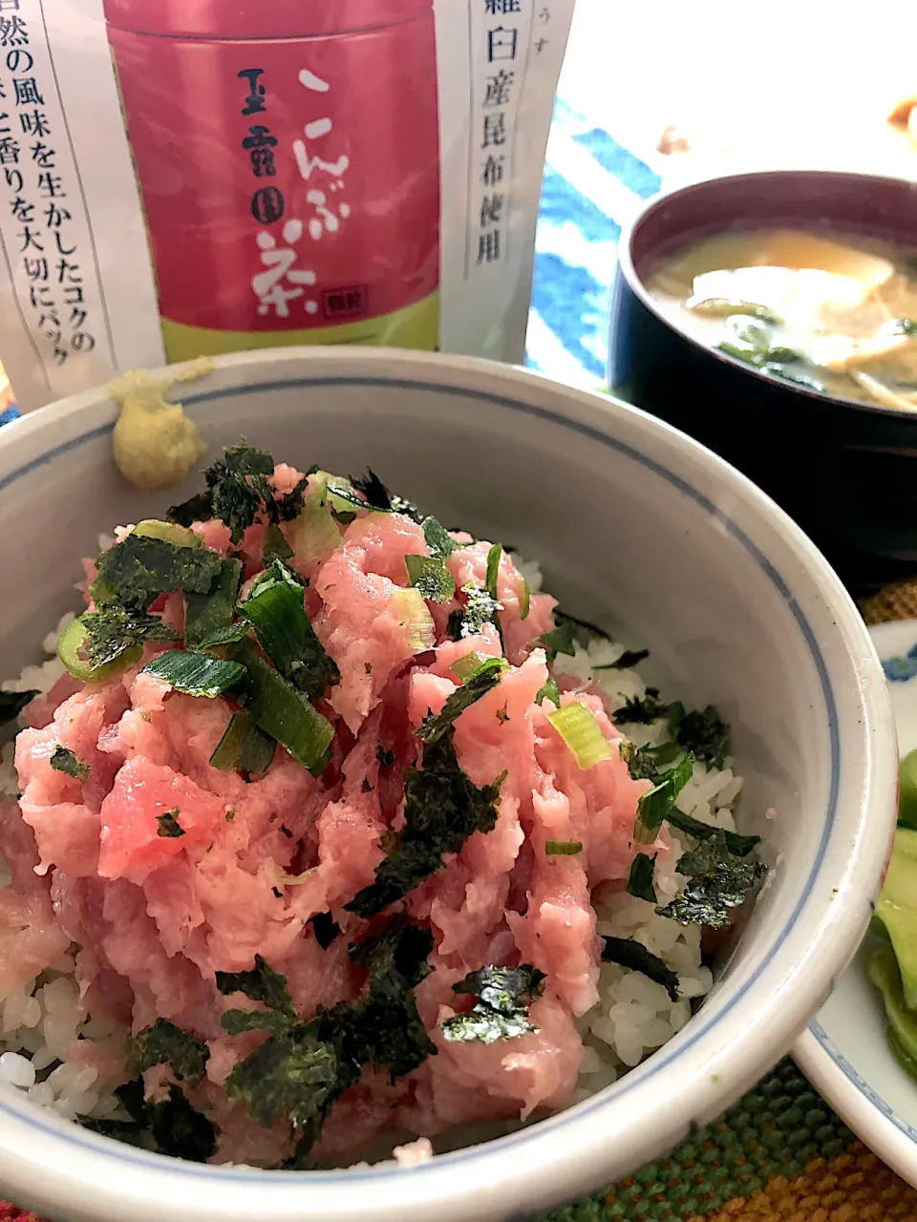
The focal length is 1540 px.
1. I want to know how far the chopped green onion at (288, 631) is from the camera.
Somewhere near 22.2 cm.
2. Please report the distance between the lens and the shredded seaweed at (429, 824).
It's about 20.8 cm away.
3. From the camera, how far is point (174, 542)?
Depth: 24.0 cm.
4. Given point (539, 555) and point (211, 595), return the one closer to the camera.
I'd say point (211, 595).
